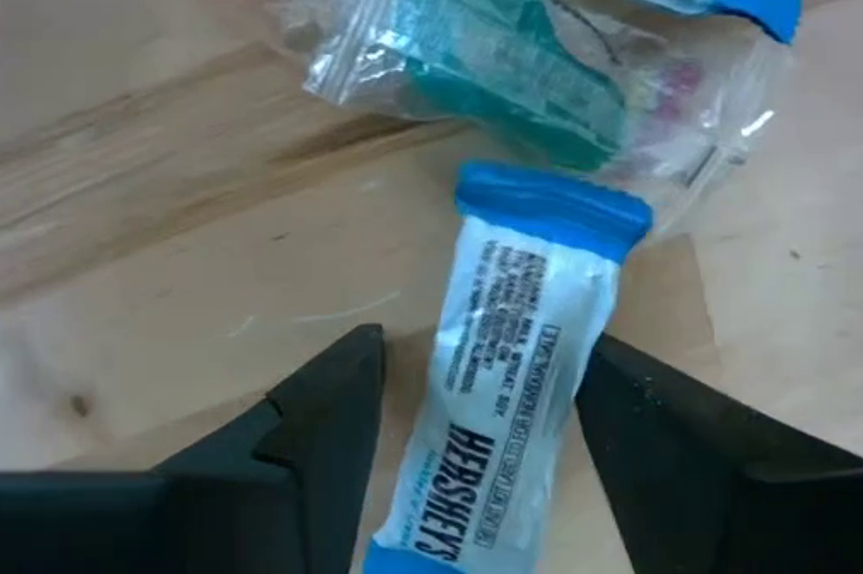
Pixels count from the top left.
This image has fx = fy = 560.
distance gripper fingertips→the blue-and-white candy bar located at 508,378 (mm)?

Approximately 16 millimeters.

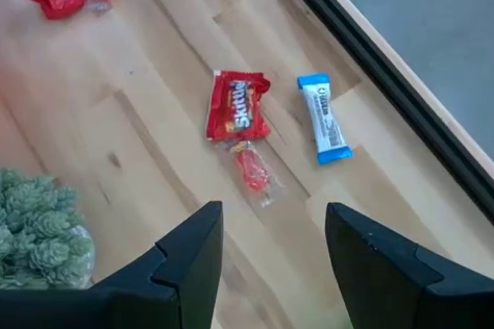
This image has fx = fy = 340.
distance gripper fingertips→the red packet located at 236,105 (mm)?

Approximately 253 millimeters.

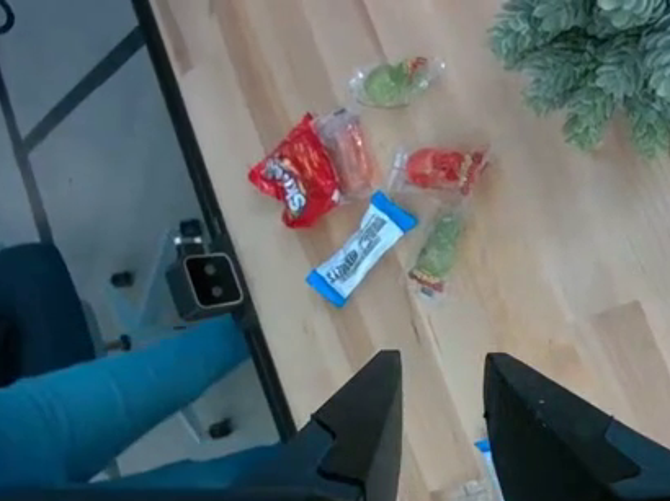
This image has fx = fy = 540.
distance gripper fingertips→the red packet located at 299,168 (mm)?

Approximately 307 millimeters.

